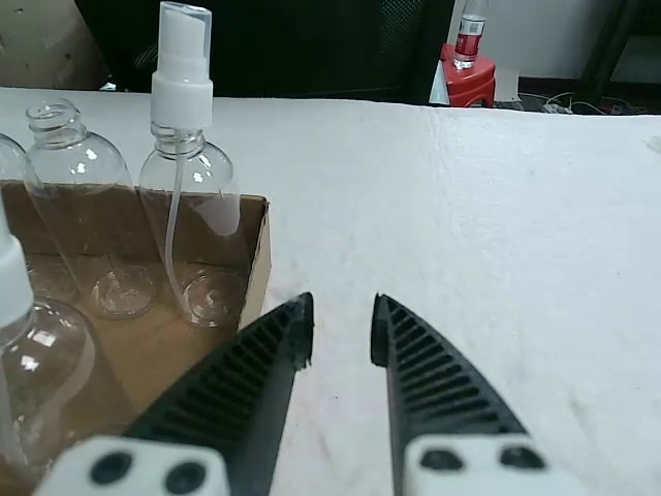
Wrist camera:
[request] What depth would a depth sensor at the camera report for pixel (571, 224)? (in centimeters)
[reply] 40.3 centimeters
[request] Calculate the distance from pixel (611, 369) to pixel (454, 260). (in centimeters)
[reply] 12.4 centimeters
[request] camera to pixel (241, 121) distance pls
(in centimeters)
[reply] 51.2 centimeters
[request] Estimate the real-world distance between pixel (571, 224) and pixel (134, 160). (in centimeters)
[reply] 41.1 centimeters
[request] Is pixel (454, 260) at a shallower depth than pixel (563, 88)? Write 1 for yes and 0 for no.
[reply] 1
[request] Distance of pixel (611, 369) from the lens? (in centimeters)
[reply] 29.5 centimeters
[request] Going by depth from the camera, is pixel (134, 160) the nearer one relative to pixel (498, 311)? Write 1 for yes and 0 for no.
[reply] 0
